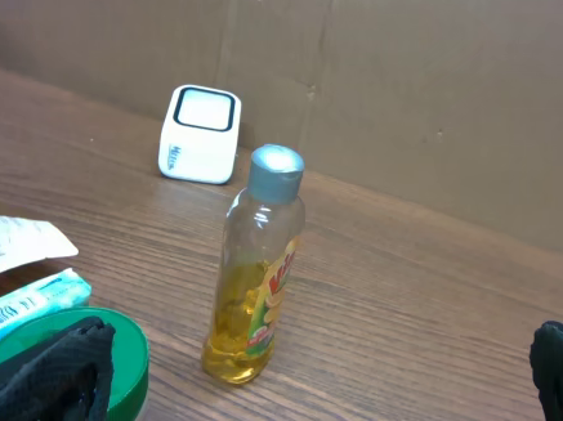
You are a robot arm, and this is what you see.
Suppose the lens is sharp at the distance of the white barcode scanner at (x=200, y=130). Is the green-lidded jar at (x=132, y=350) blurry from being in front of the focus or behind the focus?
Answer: In front of the focus.
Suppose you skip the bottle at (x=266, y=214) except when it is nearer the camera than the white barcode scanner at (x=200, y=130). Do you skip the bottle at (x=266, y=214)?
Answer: No.
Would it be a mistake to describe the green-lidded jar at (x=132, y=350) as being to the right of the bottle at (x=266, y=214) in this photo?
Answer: Yes.
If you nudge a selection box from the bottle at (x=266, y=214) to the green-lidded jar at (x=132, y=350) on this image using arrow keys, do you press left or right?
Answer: Left.
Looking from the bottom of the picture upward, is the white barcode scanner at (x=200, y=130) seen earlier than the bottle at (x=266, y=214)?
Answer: No.
